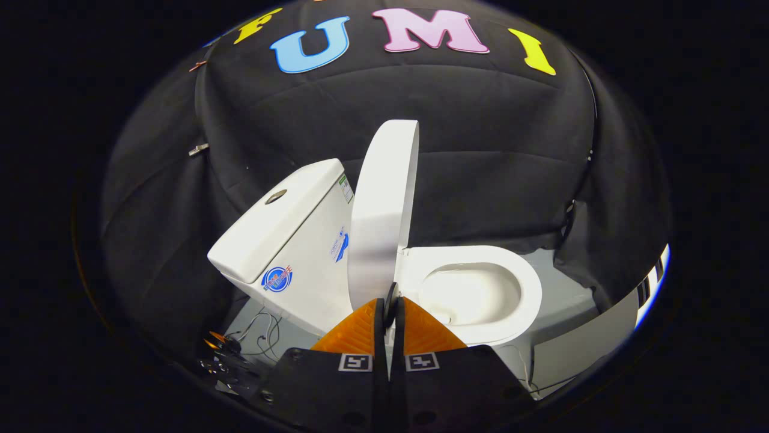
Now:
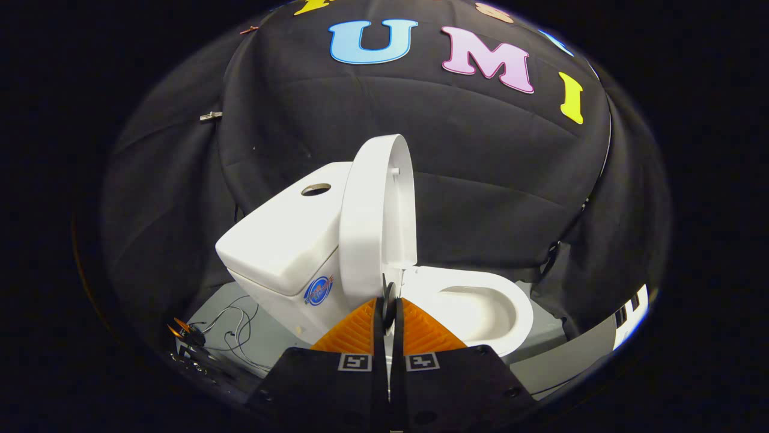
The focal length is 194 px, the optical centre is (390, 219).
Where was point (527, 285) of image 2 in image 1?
[549, 252]
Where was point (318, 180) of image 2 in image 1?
[284, 186]
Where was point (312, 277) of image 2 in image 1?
[266, 266]
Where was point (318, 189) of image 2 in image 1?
[279, 195]
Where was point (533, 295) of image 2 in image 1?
[556, 263]
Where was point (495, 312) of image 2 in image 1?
[503, 289]
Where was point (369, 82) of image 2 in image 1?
[323, 84]
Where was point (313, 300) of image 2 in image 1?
[273, 288]
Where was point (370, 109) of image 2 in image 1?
[333, 108]
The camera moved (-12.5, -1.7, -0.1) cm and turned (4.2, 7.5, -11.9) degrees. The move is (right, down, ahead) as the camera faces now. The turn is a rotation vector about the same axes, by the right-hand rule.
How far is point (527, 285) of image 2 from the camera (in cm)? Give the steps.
Same point in image 1: (549, 252)
Lens distortion: too large to triangulate
Estimated depth: about 99.7 cm
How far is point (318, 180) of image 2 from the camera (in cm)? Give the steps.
Same point in image 1: (284, 186)
Lens distortion: too large to triangulate
Estimated depth: about 33.6 cm
